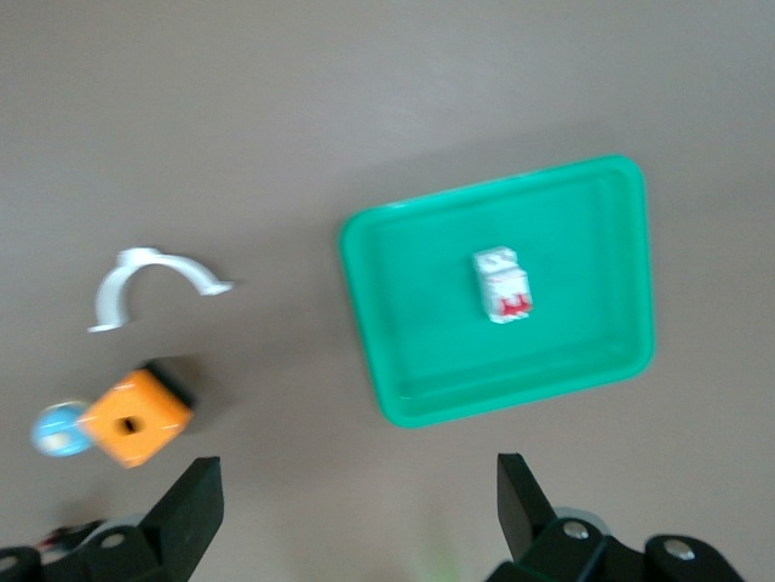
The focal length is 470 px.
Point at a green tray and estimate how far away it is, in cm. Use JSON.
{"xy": [363, 255], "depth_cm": 51.7}
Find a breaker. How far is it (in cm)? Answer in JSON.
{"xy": [503, 285], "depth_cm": 48.3}
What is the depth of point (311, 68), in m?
0.47
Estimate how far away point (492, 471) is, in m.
0.62
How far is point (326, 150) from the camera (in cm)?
49.7
